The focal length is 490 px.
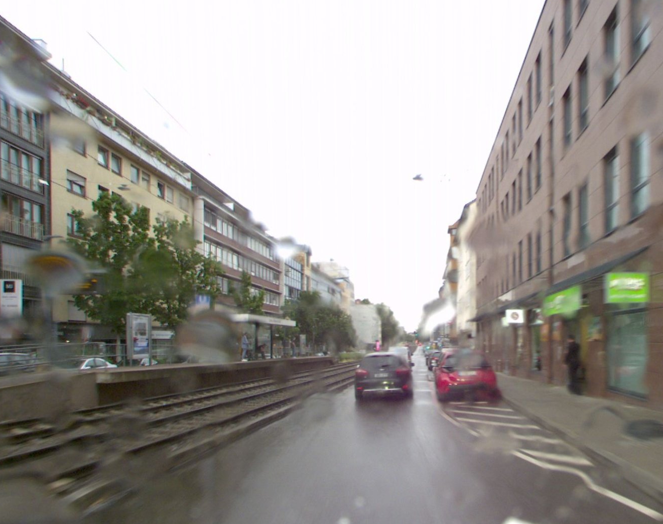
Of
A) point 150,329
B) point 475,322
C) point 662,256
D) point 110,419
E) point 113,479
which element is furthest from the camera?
point 475,322

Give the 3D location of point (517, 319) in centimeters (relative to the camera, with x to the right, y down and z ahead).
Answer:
(837, 249, 2084)

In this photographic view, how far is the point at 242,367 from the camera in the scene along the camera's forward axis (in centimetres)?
2665

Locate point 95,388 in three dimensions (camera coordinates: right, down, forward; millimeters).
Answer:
(-7194, 4010, 16069)

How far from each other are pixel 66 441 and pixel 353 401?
273 inches

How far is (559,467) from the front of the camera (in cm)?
569

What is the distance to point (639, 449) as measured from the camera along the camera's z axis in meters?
5.56

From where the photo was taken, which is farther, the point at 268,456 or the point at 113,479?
the point at 268,456

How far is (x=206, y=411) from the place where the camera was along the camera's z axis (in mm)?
13860

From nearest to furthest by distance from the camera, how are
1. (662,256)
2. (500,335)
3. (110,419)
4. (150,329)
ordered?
(662,256)
(110,419)
(150,329)
(500,335)

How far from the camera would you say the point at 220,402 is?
1614 cm

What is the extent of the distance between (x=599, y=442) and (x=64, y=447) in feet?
29.0

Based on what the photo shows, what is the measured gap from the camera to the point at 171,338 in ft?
147

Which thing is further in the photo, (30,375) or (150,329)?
(150,329)

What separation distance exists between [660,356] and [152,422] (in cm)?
1077

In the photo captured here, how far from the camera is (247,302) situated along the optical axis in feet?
174

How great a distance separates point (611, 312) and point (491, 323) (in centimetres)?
2214

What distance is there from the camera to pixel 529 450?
668 cm

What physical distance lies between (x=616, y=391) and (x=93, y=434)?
11.8 m

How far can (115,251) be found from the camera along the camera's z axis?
3477 centimetres

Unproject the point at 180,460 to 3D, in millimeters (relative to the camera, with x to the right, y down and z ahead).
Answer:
(-2129, 2825, 7045)

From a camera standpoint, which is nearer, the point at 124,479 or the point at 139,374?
the point at 124,479

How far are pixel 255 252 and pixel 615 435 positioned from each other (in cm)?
6263
